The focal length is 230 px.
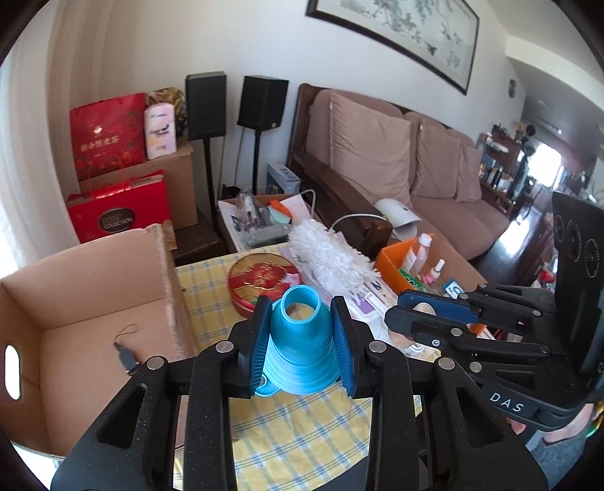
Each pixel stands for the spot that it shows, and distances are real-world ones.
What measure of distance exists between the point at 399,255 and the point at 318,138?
0.706 meters

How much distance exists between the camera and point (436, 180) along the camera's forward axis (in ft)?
4.321

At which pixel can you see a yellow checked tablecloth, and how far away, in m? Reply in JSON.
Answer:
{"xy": [294, 434], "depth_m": 0.212}

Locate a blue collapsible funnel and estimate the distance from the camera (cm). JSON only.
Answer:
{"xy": [300, 348], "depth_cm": 10.3}

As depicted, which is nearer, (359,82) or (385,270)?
(385,270)

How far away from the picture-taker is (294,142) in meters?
1.079

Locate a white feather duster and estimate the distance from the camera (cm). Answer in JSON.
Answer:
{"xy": [328, 257], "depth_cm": 36.0}

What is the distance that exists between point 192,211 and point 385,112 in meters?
1.050

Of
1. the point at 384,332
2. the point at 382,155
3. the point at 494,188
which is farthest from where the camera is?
the point at 494,188

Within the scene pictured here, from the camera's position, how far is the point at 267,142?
1.072 metres

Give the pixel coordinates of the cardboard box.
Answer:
[94, 314]

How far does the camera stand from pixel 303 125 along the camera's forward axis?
104.2 cm

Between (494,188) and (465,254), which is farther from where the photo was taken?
(494,188)

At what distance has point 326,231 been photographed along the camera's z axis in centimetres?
42.6

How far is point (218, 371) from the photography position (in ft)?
0.216

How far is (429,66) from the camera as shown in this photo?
3.680 ft

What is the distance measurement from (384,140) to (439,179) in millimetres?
615

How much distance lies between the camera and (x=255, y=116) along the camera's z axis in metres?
0.808

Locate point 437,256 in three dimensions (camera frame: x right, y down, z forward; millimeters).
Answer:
(403, 40, 599)

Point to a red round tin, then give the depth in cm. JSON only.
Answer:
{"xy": [260, 280], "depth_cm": 33.7}

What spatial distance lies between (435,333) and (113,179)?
0.732 meters

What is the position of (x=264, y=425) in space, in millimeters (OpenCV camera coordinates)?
(-43, 221, 217)
